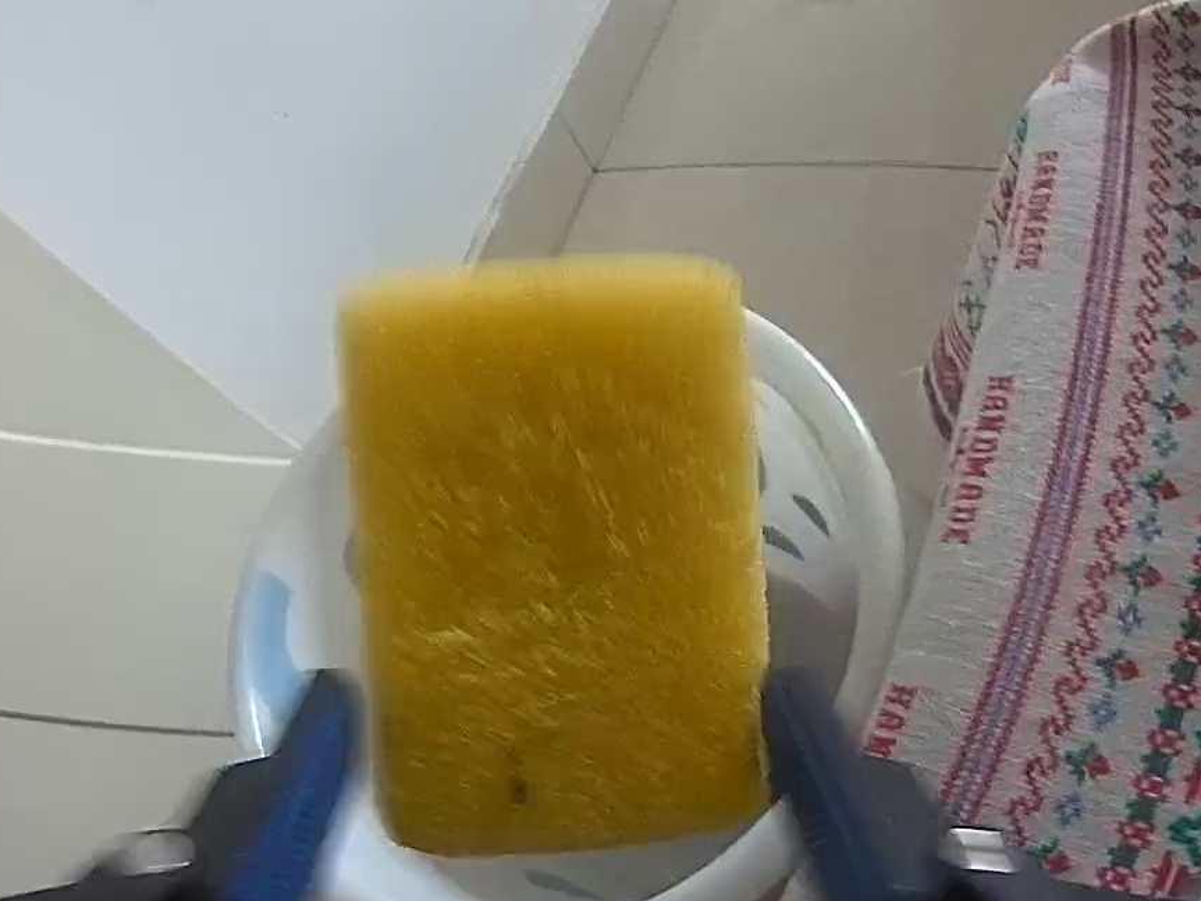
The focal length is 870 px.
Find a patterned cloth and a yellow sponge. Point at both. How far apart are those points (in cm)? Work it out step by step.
Patterned cloth: pixel (1166, 653), depth ~ 13.0 cm
Yellow sponge: pixel (547, 426), depth ~ 11.3 cm
Offset in the image plane ~ 12.2 cm
Depth offset = 13.0 - 11.3 = 1.7 cm
Total distance = sqrt(offset in the image plane**2 + depth offset**2) = sqrt(12.2**2 + 1.7**2) = 12.3 cm
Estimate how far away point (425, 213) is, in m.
0.595
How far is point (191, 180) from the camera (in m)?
0.431
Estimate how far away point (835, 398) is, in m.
0.202
